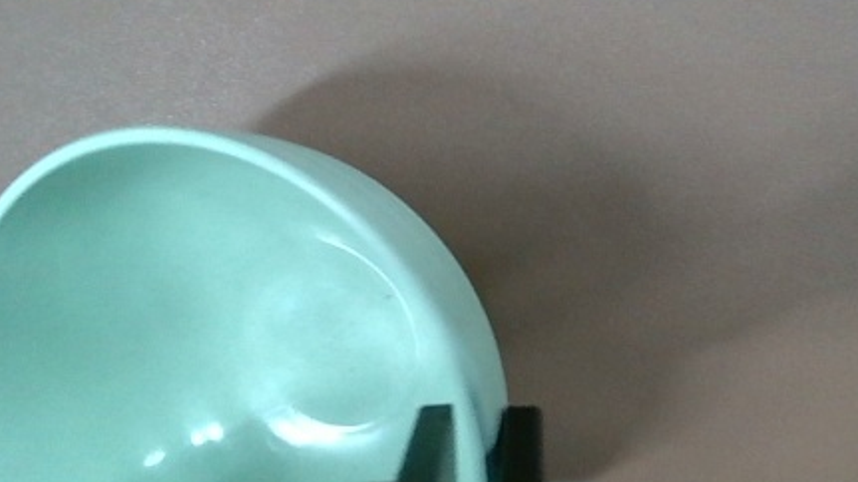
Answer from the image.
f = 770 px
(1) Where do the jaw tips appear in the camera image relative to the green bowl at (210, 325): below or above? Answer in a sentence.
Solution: The jaw tips appear below the green bowl at (210, 325) in the camera image.
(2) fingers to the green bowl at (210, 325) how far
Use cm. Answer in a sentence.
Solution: The green bowl lies roughly 8.7cm from the fingertips.
